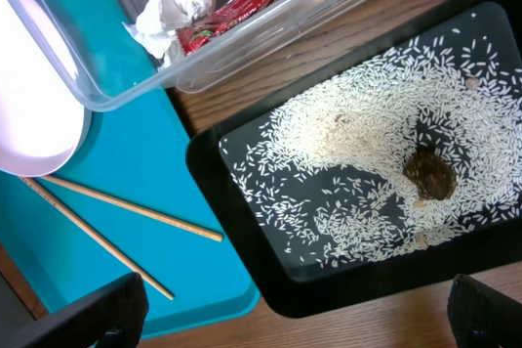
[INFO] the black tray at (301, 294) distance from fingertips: 23.2 centimeters
